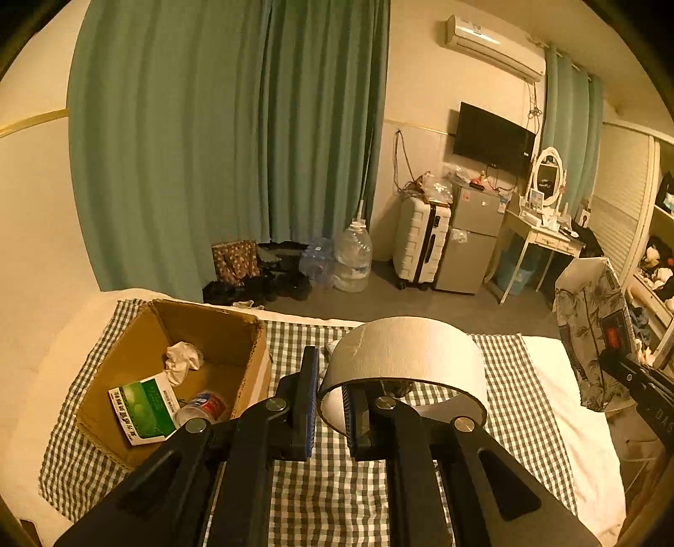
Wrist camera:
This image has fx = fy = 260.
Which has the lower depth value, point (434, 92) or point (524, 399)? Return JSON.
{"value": "point (524, 399)"}
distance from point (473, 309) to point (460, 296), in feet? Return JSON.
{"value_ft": 0.5}
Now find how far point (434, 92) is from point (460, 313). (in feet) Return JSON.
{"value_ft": 5.3}
